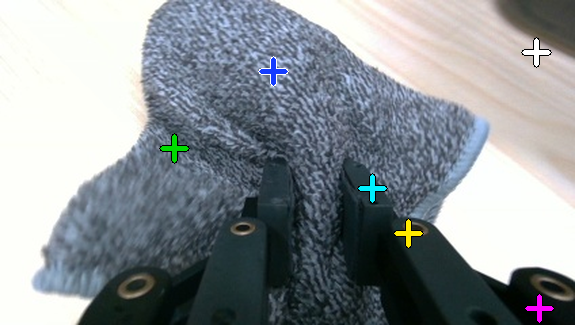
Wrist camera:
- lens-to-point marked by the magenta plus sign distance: 5.0 cm.
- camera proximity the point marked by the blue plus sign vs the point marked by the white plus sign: The point marked by the blue plus sign.
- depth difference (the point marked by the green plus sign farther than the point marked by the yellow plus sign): 4.4 cm.
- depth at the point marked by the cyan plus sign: 8.2 cm.
